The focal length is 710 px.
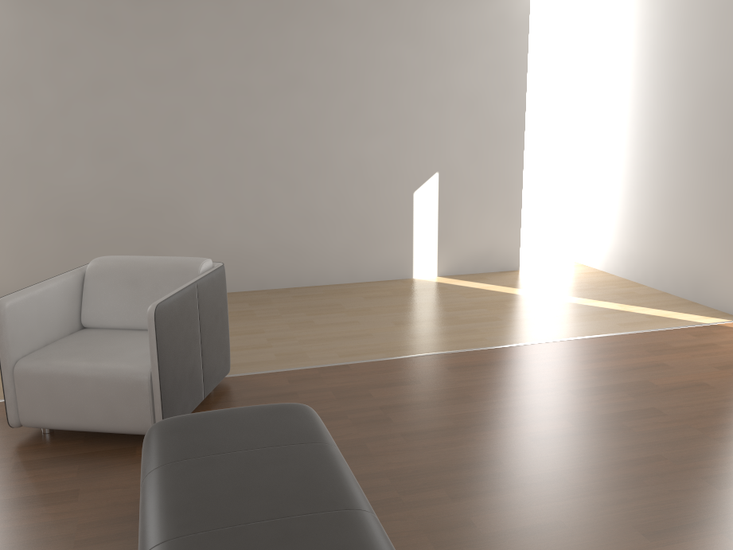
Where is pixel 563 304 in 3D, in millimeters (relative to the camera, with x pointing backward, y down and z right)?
(-5408, 225, 1502)

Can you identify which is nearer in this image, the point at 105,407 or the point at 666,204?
the point at 105,407

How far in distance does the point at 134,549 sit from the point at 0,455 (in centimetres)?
106

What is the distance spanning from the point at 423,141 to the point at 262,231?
158 centimetres

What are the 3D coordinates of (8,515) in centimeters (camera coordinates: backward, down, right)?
(-259, 89, -132)

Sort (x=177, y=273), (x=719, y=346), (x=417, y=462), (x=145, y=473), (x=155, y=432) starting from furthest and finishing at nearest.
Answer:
(x=719, y=346), (x=177, y=273), (x=417, y=462), (x=155, y=432), (x=145, y=473)

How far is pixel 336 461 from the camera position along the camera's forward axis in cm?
228

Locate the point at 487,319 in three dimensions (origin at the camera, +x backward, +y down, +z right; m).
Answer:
(-5.03, 0.32, 0.86)

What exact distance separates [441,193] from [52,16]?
132 inches

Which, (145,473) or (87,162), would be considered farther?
(87,162)

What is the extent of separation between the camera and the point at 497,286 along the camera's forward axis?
600cm

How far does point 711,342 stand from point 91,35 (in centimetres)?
479

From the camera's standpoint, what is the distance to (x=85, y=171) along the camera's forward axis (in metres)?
5.36

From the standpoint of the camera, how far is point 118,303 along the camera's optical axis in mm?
3595

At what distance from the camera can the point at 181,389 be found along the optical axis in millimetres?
3213

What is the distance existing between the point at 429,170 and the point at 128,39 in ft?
8.62

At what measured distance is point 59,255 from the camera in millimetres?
5432

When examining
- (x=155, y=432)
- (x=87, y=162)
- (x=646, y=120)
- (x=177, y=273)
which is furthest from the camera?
(x=646, y=120)

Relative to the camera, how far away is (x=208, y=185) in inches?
222

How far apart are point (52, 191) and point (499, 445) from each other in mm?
3948

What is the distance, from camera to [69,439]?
320 cm

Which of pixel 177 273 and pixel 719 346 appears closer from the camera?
pixel 177 273

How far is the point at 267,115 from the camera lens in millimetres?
5661
